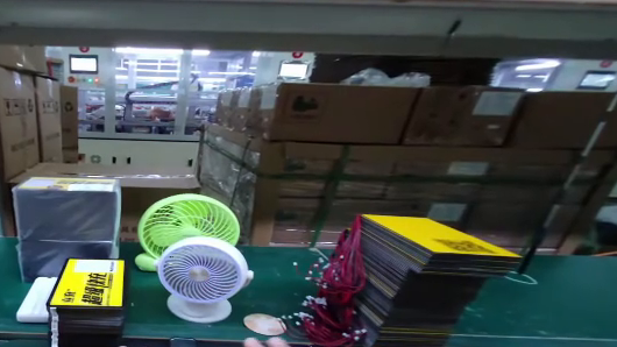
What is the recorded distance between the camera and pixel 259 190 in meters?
1.104

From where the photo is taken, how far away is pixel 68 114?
1578mm

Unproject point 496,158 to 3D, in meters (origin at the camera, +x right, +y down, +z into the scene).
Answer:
(0.465, -0.037, 1.360)

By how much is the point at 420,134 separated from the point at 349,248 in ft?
2.034

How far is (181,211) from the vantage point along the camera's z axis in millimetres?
747

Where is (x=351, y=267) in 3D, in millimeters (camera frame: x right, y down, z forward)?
(68, 207, 676)

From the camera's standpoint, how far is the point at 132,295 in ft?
2.121

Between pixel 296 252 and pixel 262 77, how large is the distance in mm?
3195

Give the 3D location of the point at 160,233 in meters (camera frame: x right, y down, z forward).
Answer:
(-0.296, 0.166, 0.739)

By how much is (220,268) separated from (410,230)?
0.946ft

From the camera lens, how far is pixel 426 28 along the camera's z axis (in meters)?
0.670

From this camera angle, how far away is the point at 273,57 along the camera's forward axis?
395.4 cm

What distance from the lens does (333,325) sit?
687 millimetres

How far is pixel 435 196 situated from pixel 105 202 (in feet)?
3.345

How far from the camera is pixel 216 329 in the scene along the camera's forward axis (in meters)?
0.594

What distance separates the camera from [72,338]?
43.1cm
